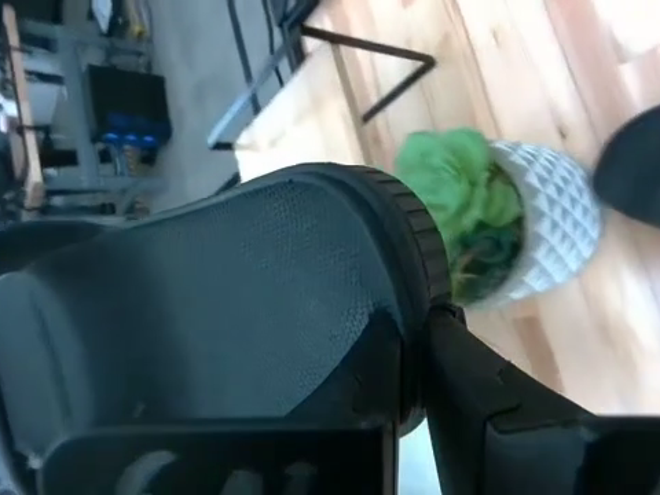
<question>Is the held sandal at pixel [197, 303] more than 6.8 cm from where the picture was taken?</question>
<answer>Yes.</answer>
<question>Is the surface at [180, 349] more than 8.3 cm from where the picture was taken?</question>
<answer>Yes.</answer>
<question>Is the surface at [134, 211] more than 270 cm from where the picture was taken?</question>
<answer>Yes.</answer>
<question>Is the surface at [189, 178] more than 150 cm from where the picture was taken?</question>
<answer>Yes.</answer>
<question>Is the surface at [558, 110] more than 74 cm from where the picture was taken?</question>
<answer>No.</answer>
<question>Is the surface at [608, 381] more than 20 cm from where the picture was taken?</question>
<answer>Yes.</answer>
